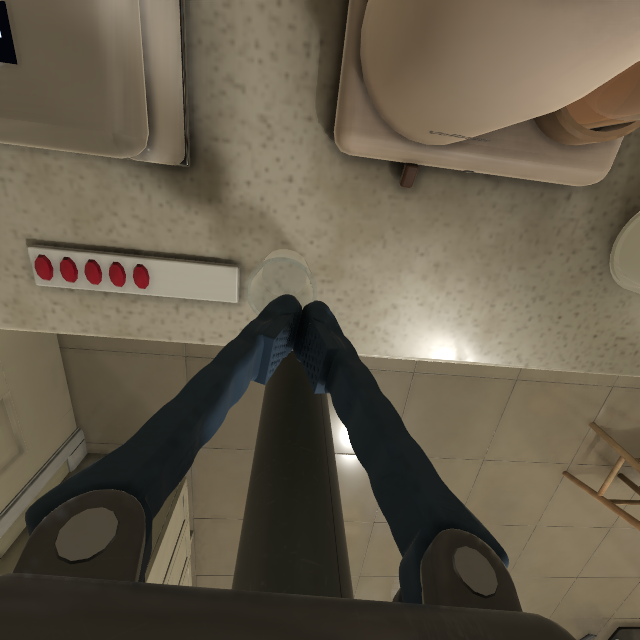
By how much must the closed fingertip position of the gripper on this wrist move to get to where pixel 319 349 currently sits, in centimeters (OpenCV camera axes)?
(1.2, 1.1, -3.2)

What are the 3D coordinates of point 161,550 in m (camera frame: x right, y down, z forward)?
(-0.539, 0.783, 1.102)

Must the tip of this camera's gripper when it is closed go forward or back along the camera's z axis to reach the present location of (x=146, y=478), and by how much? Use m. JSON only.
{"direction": "back", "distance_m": 0.103}

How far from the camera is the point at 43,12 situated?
0.127 m

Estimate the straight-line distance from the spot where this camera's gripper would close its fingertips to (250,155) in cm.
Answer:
13.1

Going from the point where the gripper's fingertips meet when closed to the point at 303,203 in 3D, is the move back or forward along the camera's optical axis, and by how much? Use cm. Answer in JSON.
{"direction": "forward", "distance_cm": 6.3}

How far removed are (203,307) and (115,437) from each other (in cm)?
143.6

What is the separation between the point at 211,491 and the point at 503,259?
1658 millimetres

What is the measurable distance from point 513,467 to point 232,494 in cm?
136.2

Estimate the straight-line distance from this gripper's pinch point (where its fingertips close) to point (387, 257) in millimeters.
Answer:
117

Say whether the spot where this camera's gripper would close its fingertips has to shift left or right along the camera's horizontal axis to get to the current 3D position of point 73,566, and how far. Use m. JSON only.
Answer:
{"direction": "left", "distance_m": 0.028}

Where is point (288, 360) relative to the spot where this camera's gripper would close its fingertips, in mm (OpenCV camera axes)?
(-64, 96, 608)

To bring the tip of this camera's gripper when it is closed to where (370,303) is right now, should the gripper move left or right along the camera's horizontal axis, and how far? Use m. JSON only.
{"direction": "right", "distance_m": 0.055}

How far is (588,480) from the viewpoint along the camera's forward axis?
1.647 metres

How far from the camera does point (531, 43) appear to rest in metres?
0.092

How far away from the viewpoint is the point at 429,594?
0.066 m

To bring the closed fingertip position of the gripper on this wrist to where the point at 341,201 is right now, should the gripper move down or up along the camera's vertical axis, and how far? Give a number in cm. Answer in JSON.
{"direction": "up", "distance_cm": 8.9}

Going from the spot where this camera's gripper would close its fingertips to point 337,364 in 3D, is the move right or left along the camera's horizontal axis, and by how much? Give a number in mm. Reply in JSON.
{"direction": "right", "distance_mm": 20}

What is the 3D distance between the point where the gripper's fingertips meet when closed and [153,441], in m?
0.104

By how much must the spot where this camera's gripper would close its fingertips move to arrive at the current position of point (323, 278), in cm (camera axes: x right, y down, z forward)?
(1.5, -3.5, 8.6)
